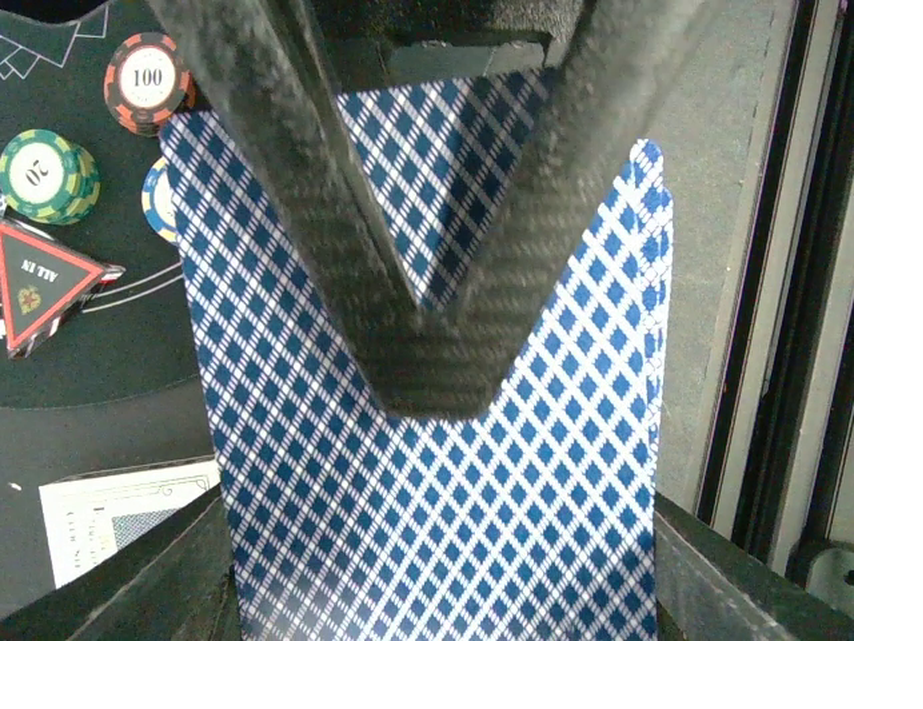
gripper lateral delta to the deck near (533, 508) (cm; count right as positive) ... +1.4
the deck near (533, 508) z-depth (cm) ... 7.2
